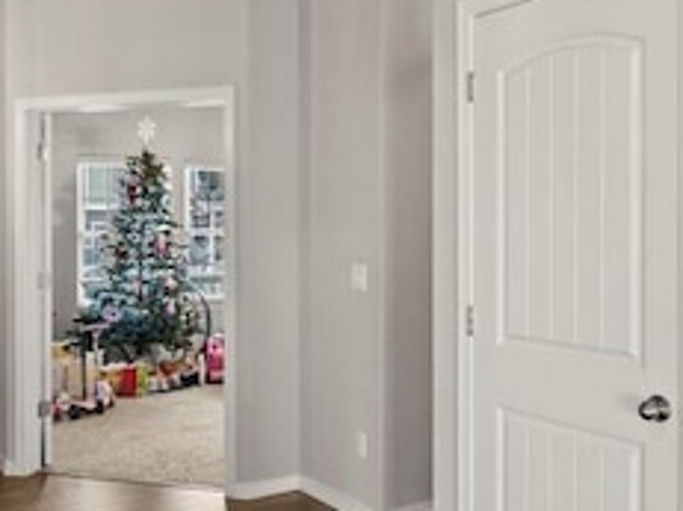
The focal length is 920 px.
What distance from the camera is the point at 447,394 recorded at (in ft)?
9.87

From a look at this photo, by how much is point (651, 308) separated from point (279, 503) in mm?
2847

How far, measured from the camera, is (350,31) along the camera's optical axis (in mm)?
4529

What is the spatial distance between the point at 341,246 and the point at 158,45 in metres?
1.53

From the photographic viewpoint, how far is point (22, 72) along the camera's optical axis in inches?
210

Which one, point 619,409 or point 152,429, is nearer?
point 619,409

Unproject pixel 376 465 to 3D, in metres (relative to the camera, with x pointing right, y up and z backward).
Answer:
(0.17, -0.99, -4.25)

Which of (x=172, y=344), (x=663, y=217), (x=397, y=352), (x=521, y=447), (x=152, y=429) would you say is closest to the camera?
(x=663, y=217)

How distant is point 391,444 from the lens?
4.26 m

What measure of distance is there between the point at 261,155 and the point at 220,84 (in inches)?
16.9

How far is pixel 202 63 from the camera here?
4.97 m

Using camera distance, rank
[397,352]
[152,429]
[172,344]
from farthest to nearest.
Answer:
1. [172,344]
2. [152,429]
3. [397,352]

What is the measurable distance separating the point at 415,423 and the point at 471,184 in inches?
69.8

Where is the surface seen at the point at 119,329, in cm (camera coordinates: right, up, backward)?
(-182, -63, -777)

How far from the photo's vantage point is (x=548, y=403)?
103 inches

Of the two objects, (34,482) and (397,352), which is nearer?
(397,352)

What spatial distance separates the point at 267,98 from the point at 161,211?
344 cm

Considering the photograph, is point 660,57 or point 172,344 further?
point 172,344

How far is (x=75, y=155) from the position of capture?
27.7 ft

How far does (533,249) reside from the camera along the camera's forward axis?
2.68m

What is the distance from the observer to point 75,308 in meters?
8.46

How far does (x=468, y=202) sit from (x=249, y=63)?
231 cm

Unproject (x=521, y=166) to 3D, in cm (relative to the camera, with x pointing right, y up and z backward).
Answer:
(54, 26, -273)
